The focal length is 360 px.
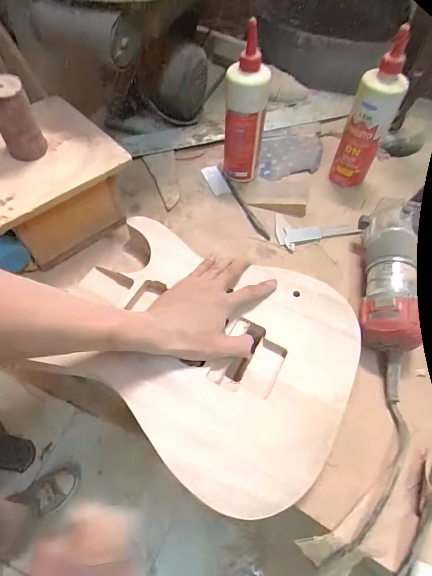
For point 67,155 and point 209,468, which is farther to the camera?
point 67,155

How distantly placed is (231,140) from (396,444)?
493 millimetres

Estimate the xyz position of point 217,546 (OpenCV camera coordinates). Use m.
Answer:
(0.004, 0.667, 0.926)

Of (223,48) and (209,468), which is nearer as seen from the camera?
(209,468)

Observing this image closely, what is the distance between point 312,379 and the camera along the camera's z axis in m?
0.421

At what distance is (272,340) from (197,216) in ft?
0.867

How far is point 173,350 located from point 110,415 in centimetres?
81.5

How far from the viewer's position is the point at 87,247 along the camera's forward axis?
568 millimetres

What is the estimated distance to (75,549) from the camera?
1.051 ft

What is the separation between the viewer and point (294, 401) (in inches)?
16.01

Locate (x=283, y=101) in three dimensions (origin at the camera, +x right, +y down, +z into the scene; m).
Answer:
(0.146, -0.406, 0.780)

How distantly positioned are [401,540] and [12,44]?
1544 millimetres

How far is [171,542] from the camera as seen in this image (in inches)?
37.02

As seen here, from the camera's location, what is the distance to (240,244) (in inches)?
22.97

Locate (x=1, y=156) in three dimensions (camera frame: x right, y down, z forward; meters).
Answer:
(-0.284, -0.174, 0.473)

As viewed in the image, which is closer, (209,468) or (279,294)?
(209,468)

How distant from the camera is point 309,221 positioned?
0.618 m

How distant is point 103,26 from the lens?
18.05 inches

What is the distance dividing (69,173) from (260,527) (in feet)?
3.099

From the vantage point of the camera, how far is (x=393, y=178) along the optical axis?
2.224 ft

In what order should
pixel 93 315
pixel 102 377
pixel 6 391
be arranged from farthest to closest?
pixel 6 391, pixel 102 377, pixel 93 315

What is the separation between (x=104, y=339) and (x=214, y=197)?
374mm

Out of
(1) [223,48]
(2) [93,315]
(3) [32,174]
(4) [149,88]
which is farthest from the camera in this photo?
(1) [223,48]
